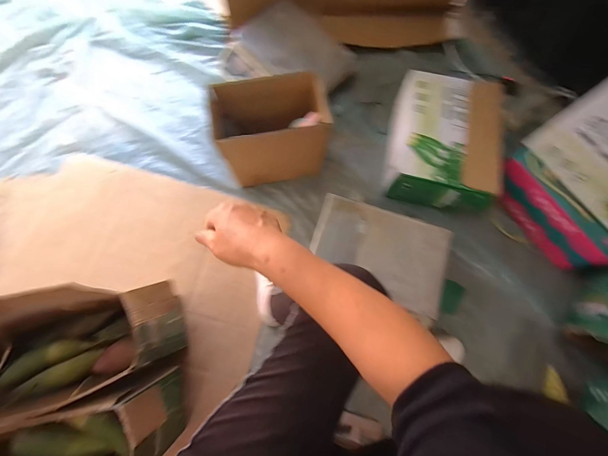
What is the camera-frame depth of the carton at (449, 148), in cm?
78.5
